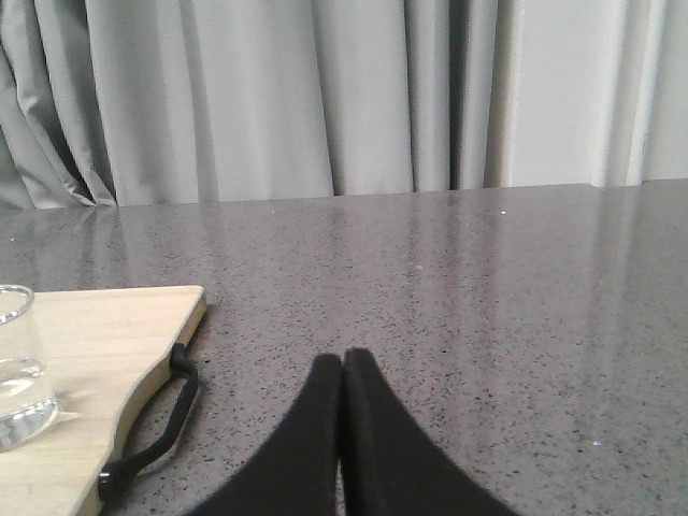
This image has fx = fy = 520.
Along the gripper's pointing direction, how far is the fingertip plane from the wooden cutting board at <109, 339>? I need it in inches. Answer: 7.5 in
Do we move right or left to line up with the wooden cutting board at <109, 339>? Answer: Left
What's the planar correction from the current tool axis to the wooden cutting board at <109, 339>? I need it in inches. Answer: 5.7 in to the left, 3.8 in down
